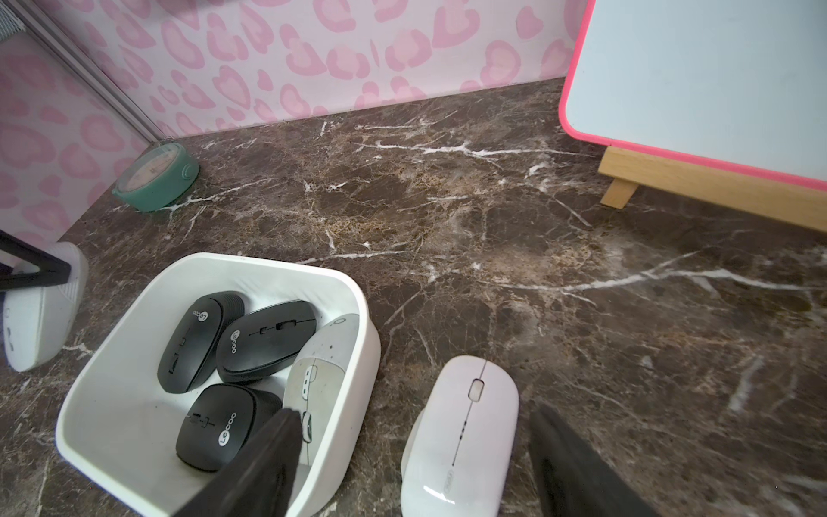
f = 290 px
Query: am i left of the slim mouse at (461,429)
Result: Yes
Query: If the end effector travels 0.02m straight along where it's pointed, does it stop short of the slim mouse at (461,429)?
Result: Yes
